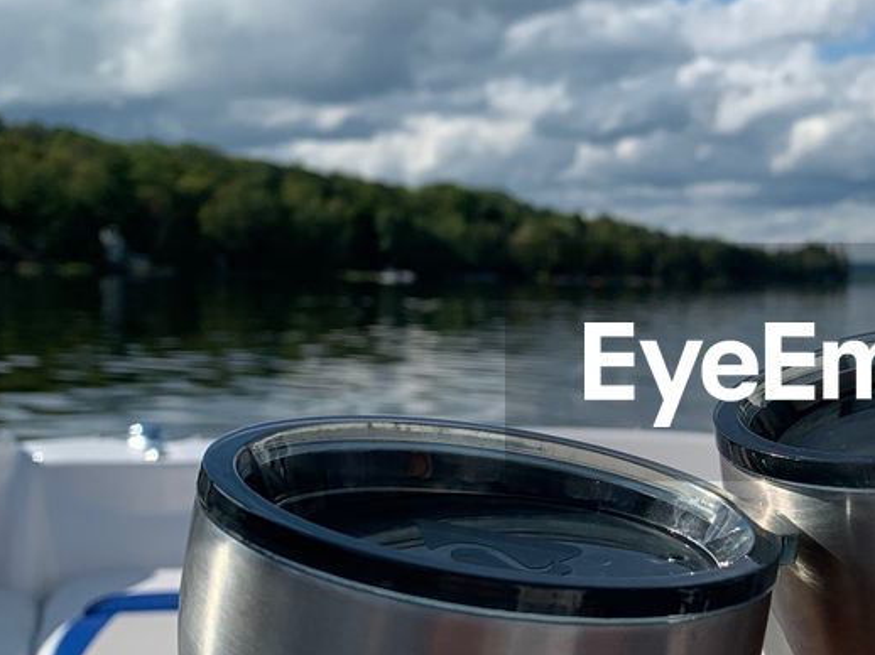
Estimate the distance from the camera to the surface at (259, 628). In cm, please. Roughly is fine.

Looks like 30 centimetres.

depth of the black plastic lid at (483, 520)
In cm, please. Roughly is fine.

About 34 centimetres.

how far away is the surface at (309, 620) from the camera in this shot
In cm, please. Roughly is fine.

30 centimetres, roughly.

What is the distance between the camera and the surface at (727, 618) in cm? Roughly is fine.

About 31 centimetres from the camera.

